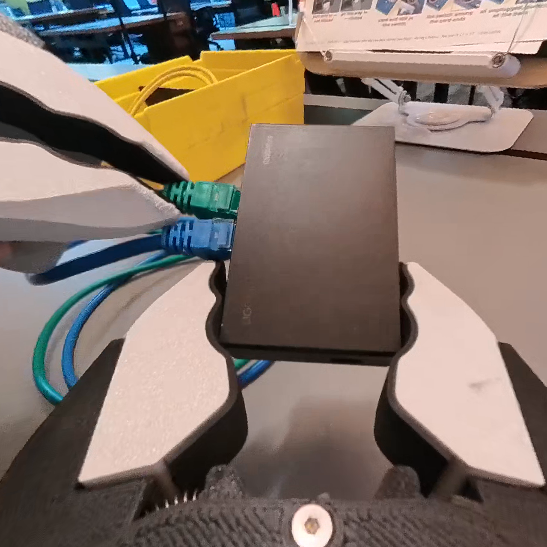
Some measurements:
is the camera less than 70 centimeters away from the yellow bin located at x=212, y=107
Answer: Yep
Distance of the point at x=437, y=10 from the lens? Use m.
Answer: 0.339 meters
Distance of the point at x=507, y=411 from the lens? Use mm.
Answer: 65 millimeters
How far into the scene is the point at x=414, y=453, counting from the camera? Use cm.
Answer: 6.5 centimeters
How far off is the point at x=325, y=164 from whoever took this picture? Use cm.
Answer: 12.1 centimeters
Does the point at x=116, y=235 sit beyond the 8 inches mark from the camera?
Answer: Nope
